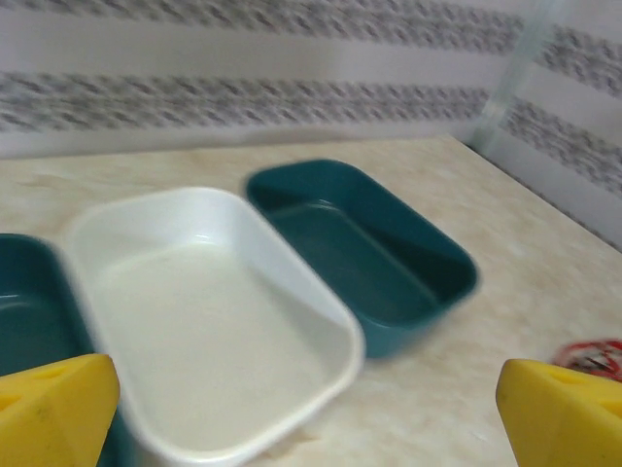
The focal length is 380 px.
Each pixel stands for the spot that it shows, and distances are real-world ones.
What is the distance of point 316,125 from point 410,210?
28.5 centimetres

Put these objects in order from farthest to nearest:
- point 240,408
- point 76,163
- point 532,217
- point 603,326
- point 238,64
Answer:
point 532,217 → point 238,64 → point 76,163 → point 603,326 → point 240,408

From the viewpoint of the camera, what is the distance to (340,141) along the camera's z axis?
0.69m

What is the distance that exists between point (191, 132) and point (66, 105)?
0.515 feet

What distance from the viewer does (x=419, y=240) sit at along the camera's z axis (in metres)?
0.42

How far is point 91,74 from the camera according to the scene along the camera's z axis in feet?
1.48

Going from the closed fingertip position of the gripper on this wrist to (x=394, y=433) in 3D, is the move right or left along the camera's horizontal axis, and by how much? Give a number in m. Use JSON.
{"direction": "right", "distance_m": 0.069}

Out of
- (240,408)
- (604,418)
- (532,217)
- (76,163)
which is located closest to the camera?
(604,418)

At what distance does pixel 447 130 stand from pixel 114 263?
697 millimetres

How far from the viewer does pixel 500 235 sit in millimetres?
548

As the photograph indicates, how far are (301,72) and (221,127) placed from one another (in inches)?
5.78

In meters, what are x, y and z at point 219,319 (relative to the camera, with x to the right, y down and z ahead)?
(-0.077, 0.074, 0.343)

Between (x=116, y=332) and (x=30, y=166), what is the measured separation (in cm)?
28.5

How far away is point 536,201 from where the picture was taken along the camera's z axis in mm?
655

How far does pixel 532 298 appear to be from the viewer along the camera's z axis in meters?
0.45

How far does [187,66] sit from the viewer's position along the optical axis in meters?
0.49

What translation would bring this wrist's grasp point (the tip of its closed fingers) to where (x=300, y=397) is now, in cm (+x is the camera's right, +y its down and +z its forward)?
(-0.4, 9.3, 20.8)

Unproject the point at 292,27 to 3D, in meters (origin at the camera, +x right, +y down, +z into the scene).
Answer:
(-0.017, -0.288, 0.524)

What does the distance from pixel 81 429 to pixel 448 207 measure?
1.882 ft

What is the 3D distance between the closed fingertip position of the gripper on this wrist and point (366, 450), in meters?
0.23

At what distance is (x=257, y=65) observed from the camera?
53.5 centimetres

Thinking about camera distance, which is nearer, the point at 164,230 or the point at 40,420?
the point at 40,420

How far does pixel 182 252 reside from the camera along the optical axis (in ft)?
1.30

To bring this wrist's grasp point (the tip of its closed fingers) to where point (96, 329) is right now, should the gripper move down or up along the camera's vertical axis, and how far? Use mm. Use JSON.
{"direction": "down", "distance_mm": 25}

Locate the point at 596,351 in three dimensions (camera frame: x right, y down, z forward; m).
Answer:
(0.303, 0.119, 0.392)

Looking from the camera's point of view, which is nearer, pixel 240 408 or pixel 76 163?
pixel 240 408
